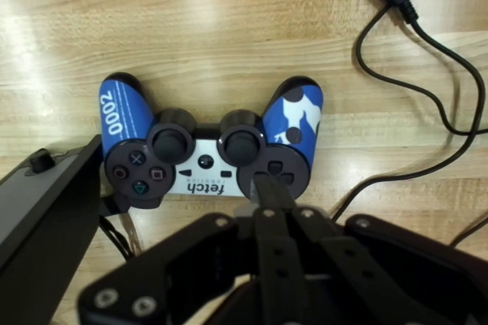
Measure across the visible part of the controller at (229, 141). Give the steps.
Actual span ≈ 13.9 cm
Endpoints: (102, 139), (315, 144)
Span in pixels = sqrt((315 - 102)^2 + (144 - 139)^2) = 213 px
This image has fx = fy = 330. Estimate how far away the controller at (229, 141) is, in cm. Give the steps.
Depth = focal length * actual span / span in pixels = 330 * 13.9 / 213 = 21.5 cm
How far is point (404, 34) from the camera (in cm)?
22.3
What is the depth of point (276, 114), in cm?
20.6
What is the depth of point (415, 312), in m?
0.072
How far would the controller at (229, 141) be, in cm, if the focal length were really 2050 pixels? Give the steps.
Depth = focal length * actual span / span in pixels = 2050 * 13.9 / 213 = 133.8 cm
